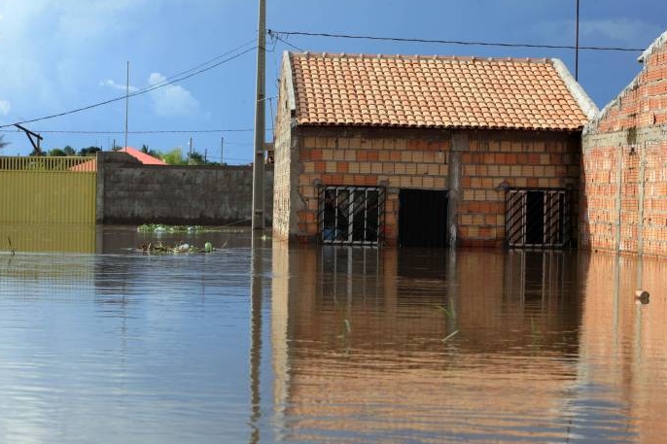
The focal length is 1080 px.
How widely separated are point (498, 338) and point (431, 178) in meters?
18.5

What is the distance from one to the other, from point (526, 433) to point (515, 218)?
2280 cm

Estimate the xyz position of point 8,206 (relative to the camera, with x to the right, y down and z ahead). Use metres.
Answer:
(-12.20, -0.58, 40.45)

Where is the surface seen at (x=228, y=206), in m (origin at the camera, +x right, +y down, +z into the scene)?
(-3.93, -0.58, 40.35)

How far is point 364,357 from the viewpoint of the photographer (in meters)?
7.37

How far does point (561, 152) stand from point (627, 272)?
10209 millimetres

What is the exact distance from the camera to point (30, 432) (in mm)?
4844

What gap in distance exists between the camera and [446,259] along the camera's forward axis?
69.2 ft

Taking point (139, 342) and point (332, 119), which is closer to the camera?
point (139, 342)

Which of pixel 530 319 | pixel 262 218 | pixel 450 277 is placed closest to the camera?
pixel 530 319

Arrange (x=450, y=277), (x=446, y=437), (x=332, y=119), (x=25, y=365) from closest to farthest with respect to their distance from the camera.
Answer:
(x=446, y=437)
(x=25, y=365)
(x=450, y=277)
(x=332, y=119)

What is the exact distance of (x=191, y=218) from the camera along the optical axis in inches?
1590

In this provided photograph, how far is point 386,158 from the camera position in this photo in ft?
87.5

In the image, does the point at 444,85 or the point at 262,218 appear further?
the point at 262,218

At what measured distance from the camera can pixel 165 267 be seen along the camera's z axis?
1643 cm

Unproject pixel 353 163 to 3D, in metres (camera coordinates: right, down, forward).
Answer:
(0.49, -1.43, 26.61)

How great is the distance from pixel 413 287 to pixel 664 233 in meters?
9.72

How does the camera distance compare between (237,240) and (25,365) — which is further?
(237,240)

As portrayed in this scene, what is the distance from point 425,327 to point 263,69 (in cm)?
2486

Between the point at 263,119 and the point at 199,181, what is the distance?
7.92 meters

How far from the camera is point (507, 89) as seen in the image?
28959 mm

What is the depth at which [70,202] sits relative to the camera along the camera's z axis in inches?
1583

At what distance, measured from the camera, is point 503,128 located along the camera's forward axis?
87.2ft
